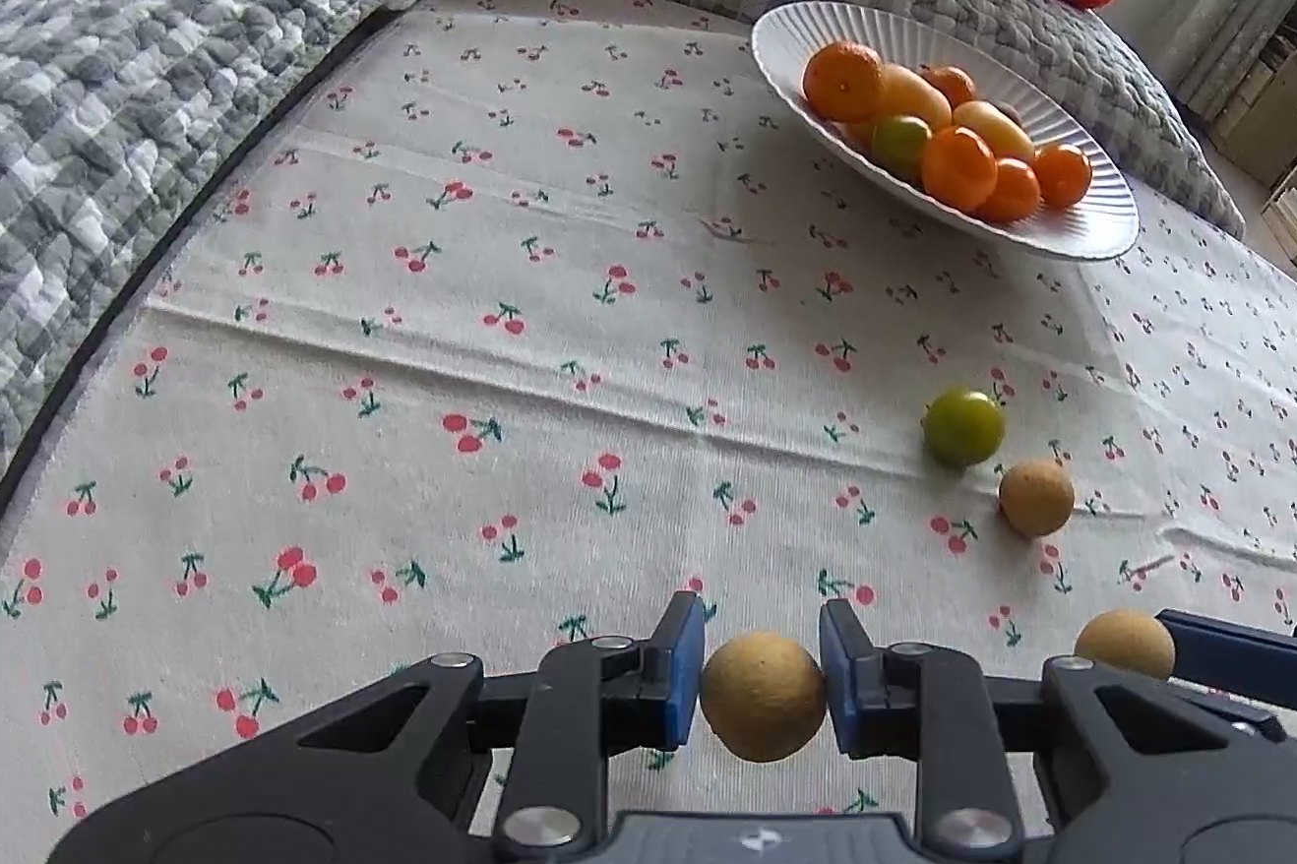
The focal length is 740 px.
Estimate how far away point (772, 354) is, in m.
0.250
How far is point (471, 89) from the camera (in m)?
0.286
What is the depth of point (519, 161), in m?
0.267
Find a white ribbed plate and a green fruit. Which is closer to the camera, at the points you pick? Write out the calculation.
White ribbed plate: at (1101, 226), depth ≈ 31.9 cm
Green fruit: at (964, 422), depth ≈ 23.5 cm
Depths: 23.5 < 31.9
Closer to the camera: green fruit
